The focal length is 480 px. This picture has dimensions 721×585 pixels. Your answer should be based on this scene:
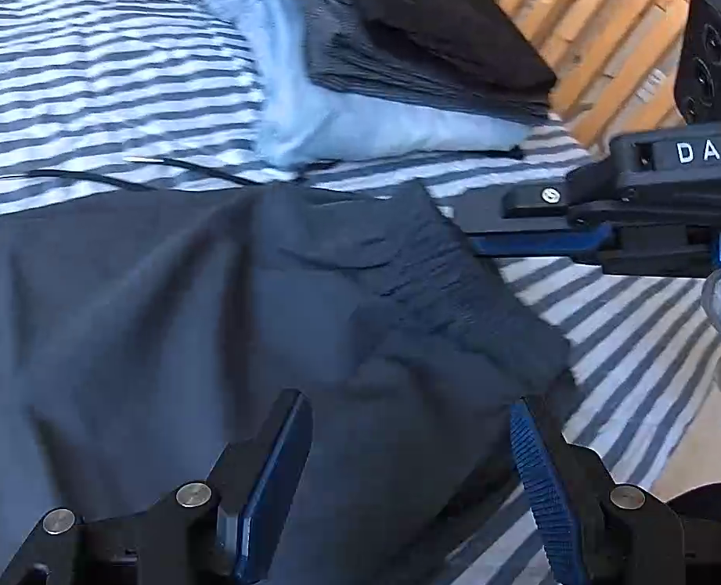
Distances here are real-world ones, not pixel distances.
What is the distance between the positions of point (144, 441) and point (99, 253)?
0.11 metres

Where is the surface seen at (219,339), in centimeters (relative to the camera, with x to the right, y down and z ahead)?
(-7.2, 2.4, 24.0)

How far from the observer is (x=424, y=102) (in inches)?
16.42

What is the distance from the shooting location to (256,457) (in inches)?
3.49

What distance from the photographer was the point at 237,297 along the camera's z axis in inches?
10.04

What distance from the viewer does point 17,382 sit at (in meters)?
0.18

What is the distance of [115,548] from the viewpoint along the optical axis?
68mm

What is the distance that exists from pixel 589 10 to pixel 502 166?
337mm

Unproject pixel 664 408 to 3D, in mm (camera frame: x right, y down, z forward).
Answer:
(261, 105, 351)

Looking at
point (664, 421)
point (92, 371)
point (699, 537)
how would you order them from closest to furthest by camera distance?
point (699, 537) → point (92, 371) → point (664, 421)

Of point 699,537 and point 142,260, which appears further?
point 142,260

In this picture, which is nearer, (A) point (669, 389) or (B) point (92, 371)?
(B) point (92, 371)

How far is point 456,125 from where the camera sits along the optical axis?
0.44m

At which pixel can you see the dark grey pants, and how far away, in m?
(96,335), 0.216 m

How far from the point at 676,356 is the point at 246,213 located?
0.42 m

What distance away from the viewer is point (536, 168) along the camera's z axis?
0.53 m

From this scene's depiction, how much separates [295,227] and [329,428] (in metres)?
0.12

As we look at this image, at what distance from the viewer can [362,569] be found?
0.628ft
